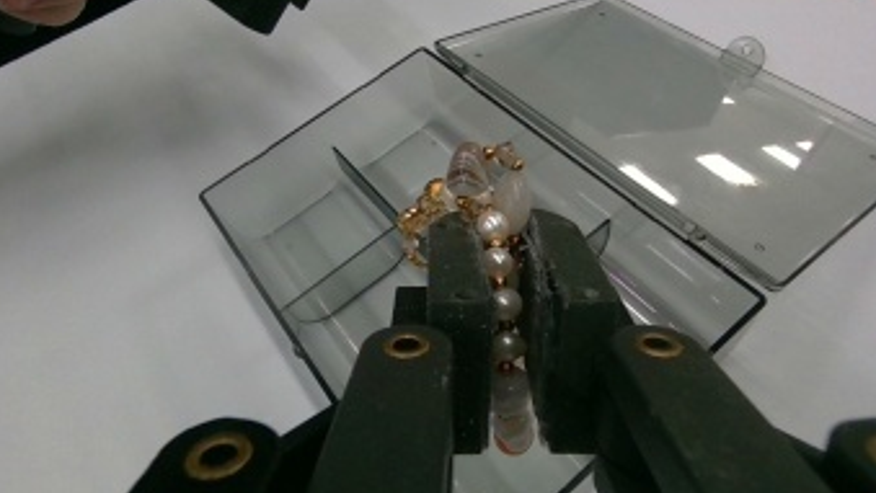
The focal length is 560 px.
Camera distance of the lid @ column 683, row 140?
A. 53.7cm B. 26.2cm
B
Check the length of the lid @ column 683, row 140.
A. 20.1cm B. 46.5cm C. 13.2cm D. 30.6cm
A
